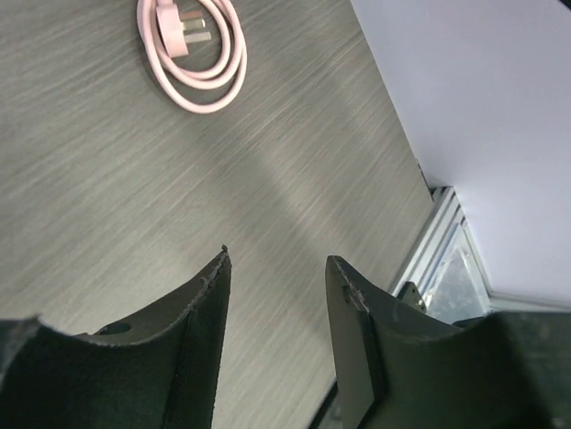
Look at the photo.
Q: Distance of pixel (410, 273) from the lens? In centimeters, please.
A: Pixel (410, 273) appears at a camera distance of 54.4cm.
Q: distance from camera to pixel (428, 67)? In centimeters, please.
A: The z-distance from the camera to pixel (428, 67) is 52.8cm.
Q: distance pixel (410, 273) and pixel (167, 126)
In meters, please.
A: The distance separating pixel (410, 273) and pixel (167, 126) is roughly 0.411m.
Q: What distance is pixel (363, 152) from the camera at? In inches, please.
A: From where the picture was taken, pixel (363, 152) is about 18.8in away.
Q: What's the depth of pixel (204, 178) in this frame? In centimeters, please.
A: Measured from the camera, pixel (204, 178) is 32.3cm away.
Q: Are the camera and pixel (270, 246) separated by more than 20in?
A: No.
